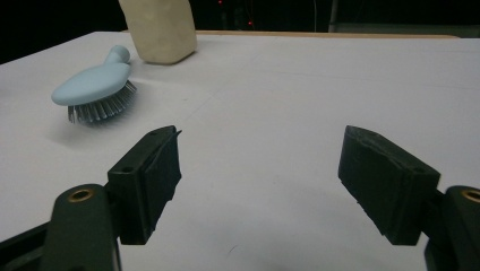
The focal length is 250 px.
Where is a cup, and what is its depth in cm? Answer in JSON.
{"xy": [160, 28], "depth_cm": 34.5}
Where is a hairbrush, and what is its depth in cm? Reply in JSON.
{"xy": [96, 81], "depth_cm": 23.8}
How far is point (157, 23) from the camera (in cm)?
34.0
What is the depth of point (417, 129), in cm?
20.2
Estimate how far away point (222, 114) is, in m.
0.252
